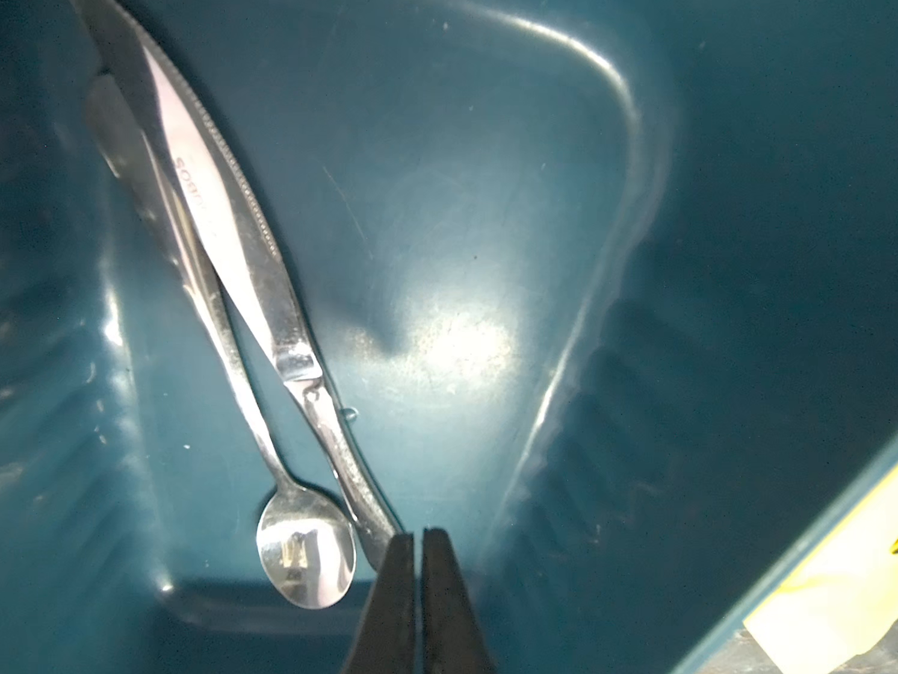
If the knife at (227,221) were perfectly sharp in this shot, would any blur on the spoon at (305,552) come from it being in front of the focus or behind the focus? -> Behind the focus.
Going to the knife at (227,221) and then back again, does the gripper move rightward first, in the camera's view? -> No.
